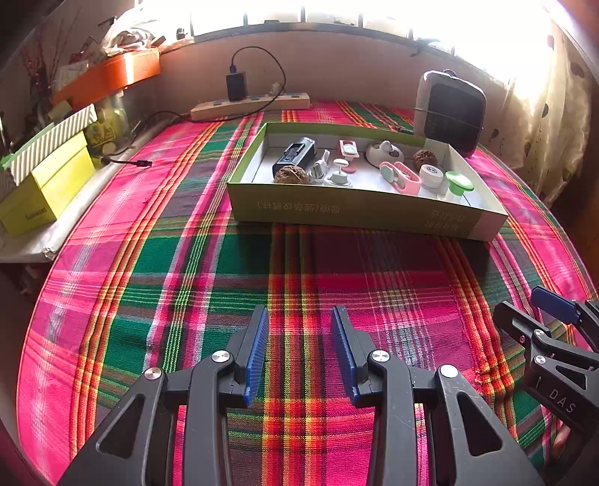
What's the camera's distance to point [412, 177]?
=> 204 mm.
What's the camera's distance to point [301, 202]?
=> 158 mm.
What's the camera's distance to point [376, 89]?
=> 461 mm.
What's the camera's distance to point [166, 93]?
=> 413 mm.
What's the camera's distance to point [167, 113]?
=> 454 mm.
